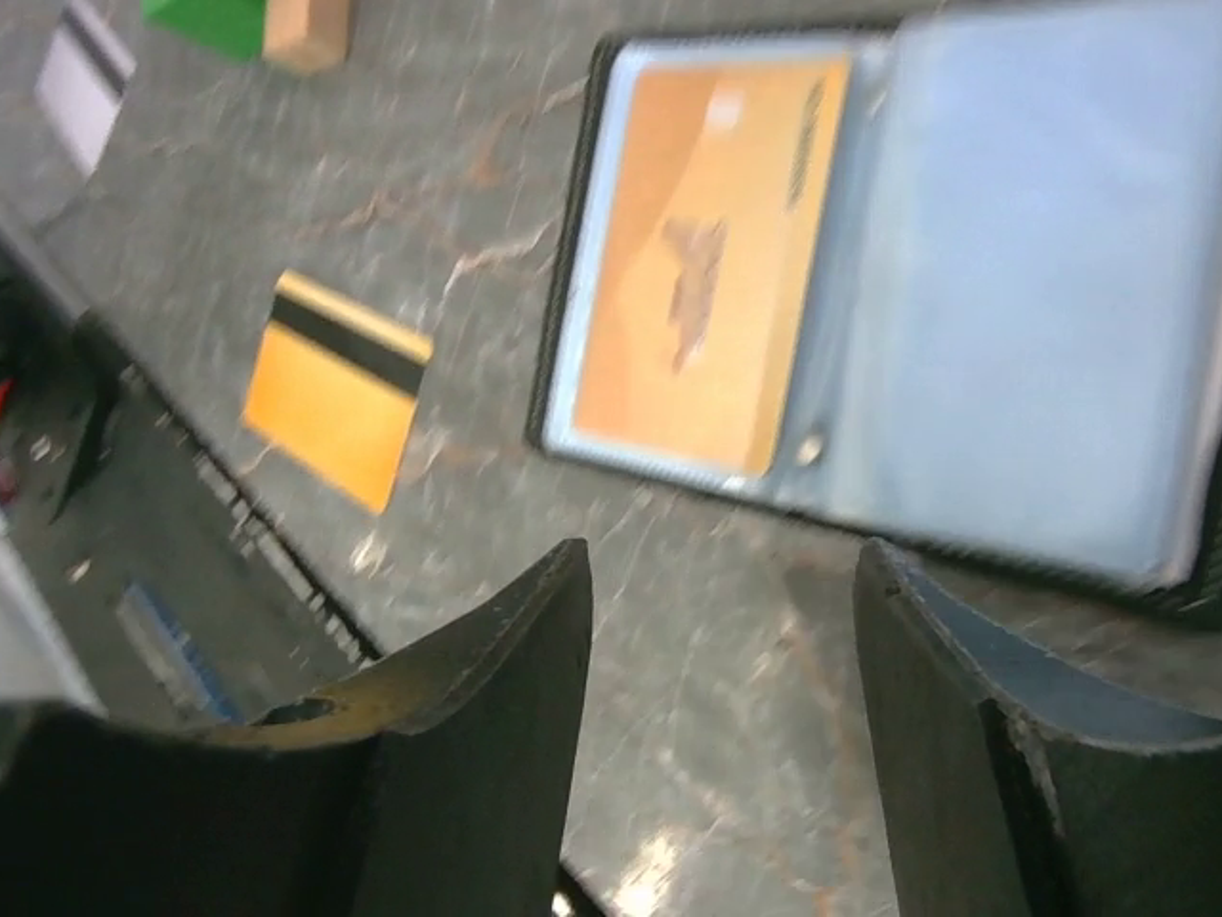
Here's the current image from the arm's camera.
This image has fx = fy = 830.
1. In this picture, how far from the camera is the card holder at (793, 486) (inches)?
6.9 in
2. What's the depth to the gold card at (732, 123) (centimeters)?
17.8 cm
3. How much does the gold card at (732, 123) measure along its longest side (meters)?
0.085 m
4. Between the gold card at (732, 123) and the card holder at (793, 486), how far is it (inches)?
3.1 in
